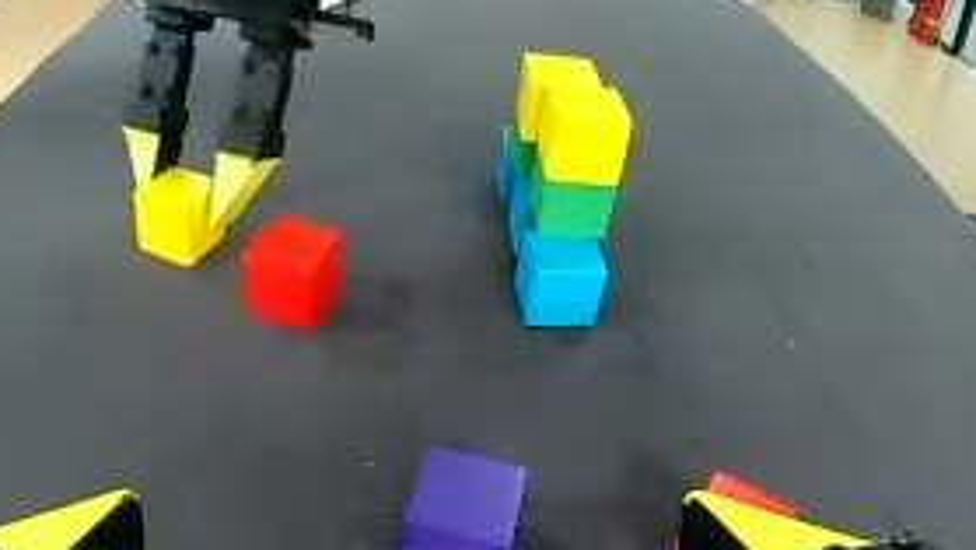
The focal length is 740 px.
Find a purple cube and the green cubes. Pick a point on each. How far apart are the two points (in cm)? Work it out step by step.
Purple cube: pixel (463, 516), depth ~ 19.2 cm
Green cubes: pixel (564, 201), depth ~ 29.1 cm
Difference in the image plane ~ 10.1 cm
Depth difference = 29.1 - 19.2 = 9.9 cm
Distance = sqrt(difference in the image plane**2 + depth difference**2) = sqrt(10.1**2 + 9.9**2) = 14.1 cm
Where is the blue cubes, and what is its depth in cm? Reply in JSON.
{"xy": [557, 278], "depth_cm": 29.2}
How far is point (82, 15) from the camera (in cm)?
300.1
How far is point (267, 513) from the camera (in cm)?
21.9
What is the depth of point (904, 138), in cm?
252.6
